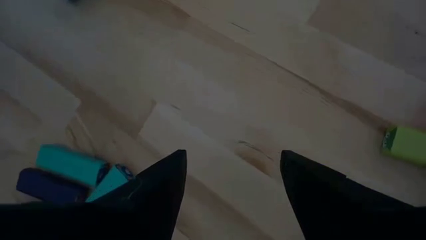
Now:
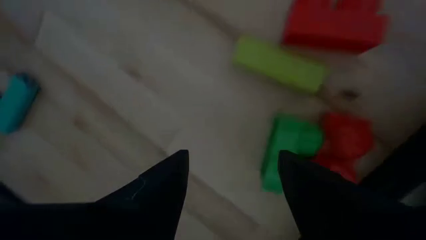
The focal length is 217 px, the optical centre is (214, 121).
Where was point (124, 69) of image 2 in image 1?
[246, 158]
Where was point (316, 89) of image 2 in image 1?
out of view
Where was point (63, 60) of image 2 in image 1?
[170, 149]
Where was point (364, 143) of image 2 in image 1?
out of view
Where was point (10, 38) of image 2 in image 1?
[110, 127]
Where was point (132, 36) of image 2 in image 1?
[257, 124]
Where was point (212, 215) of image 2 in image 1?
out of view
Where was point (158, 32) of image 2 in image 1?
[289, 120]
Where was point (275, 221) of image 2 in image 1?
out of view
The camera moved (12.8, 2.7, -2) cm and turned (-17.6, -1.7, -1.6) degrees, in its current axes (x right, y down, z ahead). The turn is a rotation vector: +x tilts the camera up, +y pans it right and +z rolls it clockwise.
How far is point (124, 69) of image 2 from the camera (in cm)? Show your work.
Match in image 1: (246, 158)
Lens distortion: small
With the camera's turn undone = (246, 158) rotated by (17.6, 1.7, 1.6) degrees = (252, 92)
Disparity in x = 252 − 124 = 128 px
Pixels from centre = 252 − 214 = 38 px
Depth = (focal length × move right − pixels from centre × move ahead) ÷ disparity = (217 × 12.8 − 38 × (-2)) ÷ 128 = (2777.6 − (-76)) ÷ 128 = 2853.6 ÷ 128 = 22.3 cm
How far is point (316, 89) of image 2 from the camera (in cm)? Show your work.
Match in image 1: out of view, so can't triangulate
Estimated depth ≈ 17.2 cm
